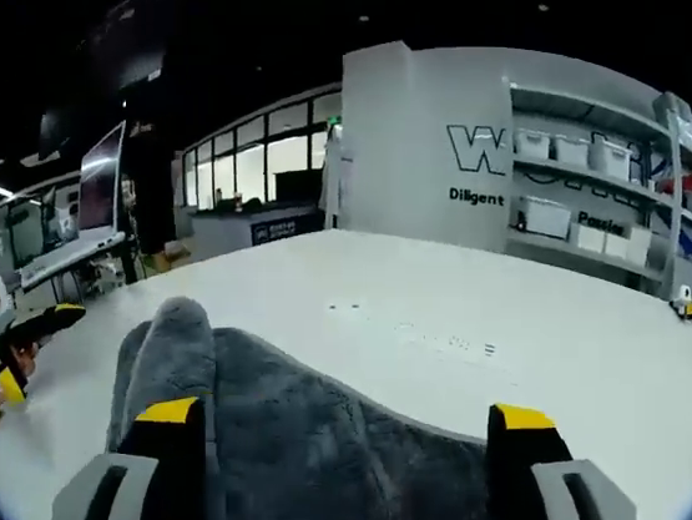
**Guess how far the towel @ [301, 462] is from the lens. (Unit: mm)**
133 mm or so.

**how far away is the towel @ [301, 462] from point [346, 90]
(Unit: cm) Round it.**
That's roughly 306 cm.

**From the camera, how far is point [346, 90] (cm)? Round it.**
The depth is 246 cm.

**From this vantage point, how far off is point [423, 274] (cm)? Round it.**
Looks like 54 cm.

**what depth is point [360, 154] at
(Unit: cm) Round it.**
The camera is 261 cm from point [360, 154].

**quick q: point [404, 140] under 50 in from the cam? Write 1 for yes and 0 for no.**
0

